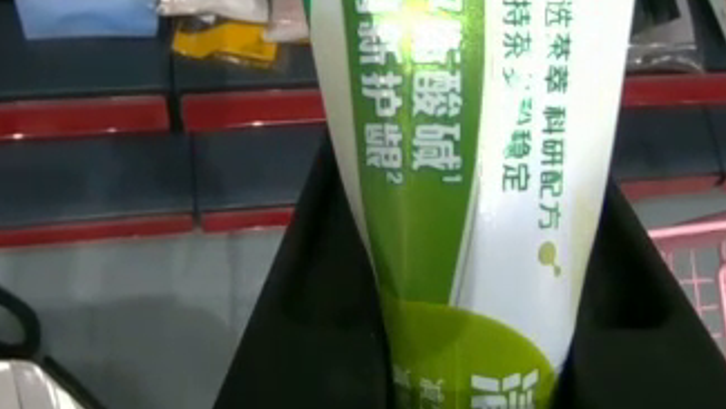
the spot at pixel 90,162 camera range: 105.0 centimeters
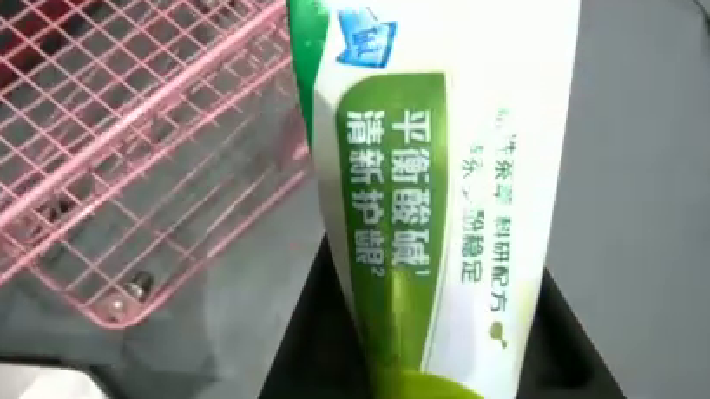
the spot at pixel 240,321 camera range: 104.3 centimeters
